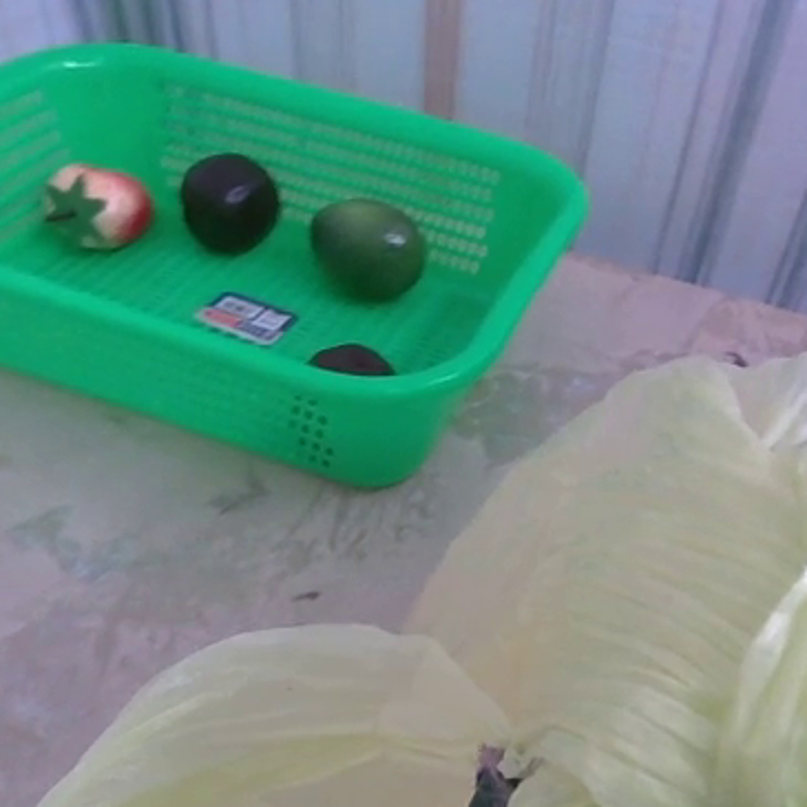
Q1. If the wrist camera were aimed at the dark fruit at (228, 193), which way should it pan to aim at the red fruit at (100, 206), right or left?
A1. left

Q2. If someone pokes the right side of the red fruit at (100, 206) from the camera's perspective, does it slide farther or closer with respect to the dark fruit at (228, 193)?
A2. farther

